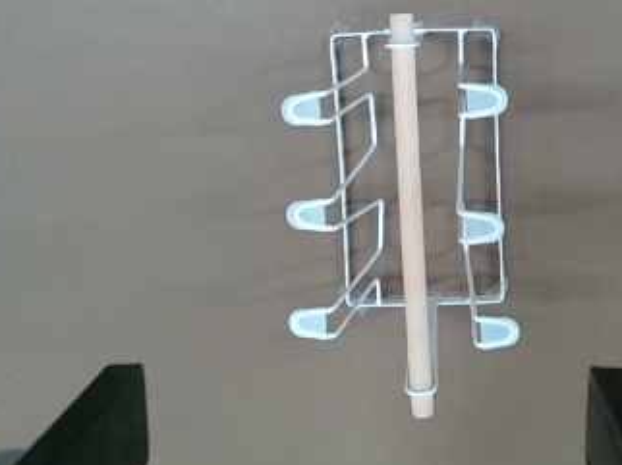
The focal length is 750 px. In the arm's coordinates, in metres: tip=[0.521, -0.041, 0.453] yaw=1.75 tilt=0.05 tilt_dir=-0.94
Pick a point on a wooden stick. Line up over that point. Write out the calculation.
Wooden stick: at (400, 24)
Spot straight below the gripper: (419, 182)
Gap right in the picture ≈ -0.009 m
Gap up in the picture ≈ 0.092 m
Picture right, in the arm's axes = (cos(yaw), sin(yaw)) = (cos(1.75), sin(1.75)) = (-0.178, 0.984)
Picture up, in the arm's axes = (-sin(yaw), cos(yaw)) = (-0.984, -0.178)
Move = gap right * picture right + gap up * picture up = -0.009 * (-0.178, 0.984) + 0.092 * (-0.984, -0.178) = (-0.089, -0.025) m
New position = tip + move = (0.521, -0.041) + (-0.089, -0.025) = (0.432, -0.066) m
Length of the move = sqrt((-0.089)^2 + (-0.025)^2) = 0.092 m
Lined up to begin with (within 0.02 m)? 0.092 >= 0.02, so no
